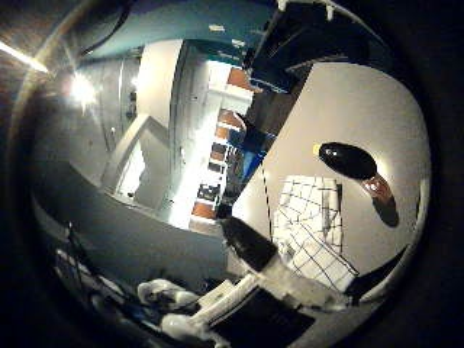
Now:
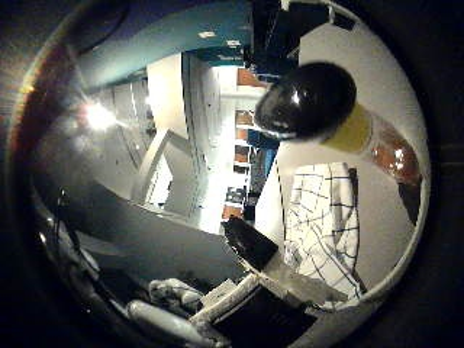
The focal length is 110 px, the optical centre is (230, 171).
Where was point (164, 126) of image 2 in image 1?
[146, 112]
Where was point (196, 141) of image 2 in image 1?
[176, 132]
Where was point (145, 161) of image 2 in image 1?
[120, 146]
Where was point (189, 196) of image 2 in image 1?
[161, 189]
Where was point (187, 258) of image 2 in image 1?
[159, 255]
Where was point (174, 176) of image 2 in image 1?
[147, 166]
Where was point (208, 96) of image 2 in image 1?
[196, 88]
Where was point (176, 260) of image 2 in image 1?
[147, 256]
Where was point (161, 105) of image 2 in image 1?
[148, 89]
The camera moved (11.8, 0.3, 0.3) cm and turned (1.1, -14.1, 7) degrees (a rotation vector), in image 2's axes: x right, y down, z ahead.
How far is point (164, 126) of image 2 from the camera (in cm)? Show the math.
Match in image 1: (146, 112)
Lens distortion: too large to triangulate
Estimated depth ≈ 345.8 cm
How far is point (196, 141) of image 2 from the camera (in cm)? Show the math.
Match in image 1: (176, 132)
Lens distortion: too large to triangulate
Estimated depth ≈ 412.4 cm
